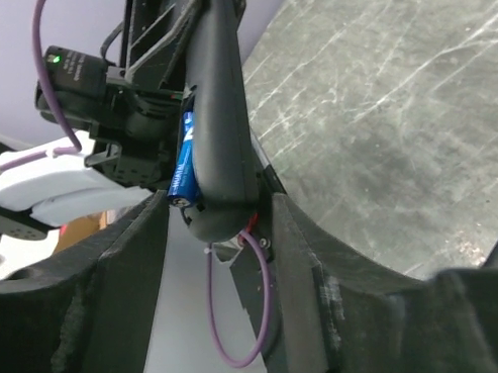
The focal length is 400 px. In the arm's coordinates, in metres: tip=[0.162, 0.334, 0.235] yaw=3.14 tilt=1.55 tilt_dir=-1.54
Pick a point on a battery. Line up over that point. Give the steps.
Battery: pixel (183, 189)
Going straight down, the gripper lands at: (220, 200)
Error right in the picture: about -0.006 m
Error up in the picture: about 0.003 m
Picture right, in the arm's axes = (cos(yaw), sin(yaw)) = (cos(3.14), sin(3.14)) = (-1.000, 0.002)
Picture up, in the arm's axes = (-sin(yaw), cos(yaw)) = (-0.002, -1.000)
Move = error right * picture right + error up * picture up = -0.006 * (-1.000, 0.002) + 0.003 * (-0.002, -1.000) = (0.006, -0.003) m
Goal = tip + move = (0.162, 0.334) + (0.006, -0.003) = (0.168, 0.331) m
Length of the move = sqrt(0.006^2 + (-0.003)^2) = 0.007 m
Lined up before the move (within 0.02 m)? 0.007 < 0.02, so yes
